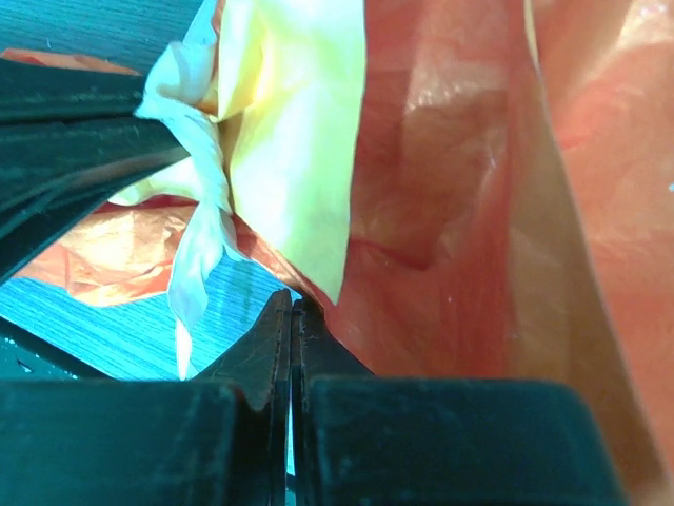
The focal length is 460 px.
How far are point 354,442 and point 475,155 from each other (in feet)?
0.444

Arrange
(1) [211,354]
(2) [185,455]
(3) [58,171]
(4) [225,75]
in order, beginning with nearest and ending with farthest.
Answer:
(2) [185,455] < (3) [58,171] < (4) [225,75] < (1) [211,354]

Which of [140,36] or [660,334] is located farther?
[140,36]

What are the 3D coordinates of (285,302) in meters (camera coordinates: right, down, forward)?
(-0.015, 0.015, 0.134)

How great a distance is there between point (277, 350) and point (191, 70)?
0.068m

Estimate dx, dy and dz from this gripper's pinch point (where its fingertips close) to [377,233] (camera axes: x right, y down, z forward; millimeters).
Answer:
(29, -24, 16)

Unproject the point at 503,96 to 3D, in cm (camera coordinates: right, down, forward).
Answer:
(5.1, -4.8, 14.5)

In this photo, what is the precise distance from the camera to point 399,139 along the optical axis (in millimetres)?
157

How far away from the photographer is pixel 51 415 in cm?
3.2

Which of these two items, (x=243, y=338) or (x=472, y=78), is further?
(x=472, y=78)

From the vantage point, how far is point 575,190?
146mm

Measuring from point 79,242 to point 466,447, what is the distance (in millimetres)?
183

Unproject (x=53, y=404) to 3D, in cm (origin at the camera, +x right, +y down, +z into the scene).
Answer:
(-2.1, 1.1, 3.2)

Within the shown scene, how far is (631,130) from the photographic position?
14.1 centimetres

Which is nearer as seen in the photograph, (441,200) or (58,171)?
(58,171)

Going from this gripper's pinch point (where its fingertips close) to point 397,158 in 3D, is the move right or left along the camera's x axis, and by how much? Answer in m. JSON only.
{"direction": "right", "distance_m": 0.035}

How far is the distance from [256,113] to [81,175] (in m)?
0.043

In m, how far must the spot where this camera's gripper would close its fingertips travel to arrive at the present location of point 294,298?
0.010

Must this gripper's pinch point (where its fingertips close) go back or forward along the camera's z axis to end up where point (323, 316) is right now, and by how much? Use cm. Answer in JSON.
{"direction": "back", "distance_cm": 2.8}

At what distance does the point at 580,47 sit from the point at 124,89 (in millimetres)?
125

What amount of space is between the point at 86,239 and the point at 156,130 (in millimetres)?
96

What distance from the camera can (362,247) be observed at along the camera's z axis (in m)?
0.165

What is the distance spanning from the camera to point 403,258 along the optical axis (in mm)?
164

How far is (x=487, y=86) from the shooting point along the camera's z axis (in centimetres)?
14.5

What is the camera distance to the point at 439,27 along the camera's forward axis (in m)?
0.144

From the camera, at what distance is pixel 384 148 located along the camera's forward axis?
0.158 metres

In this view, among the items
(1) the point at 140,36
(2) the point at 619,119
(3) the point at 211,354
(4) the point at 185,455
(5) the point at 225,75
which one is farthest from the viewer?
(3) the point at 211,354
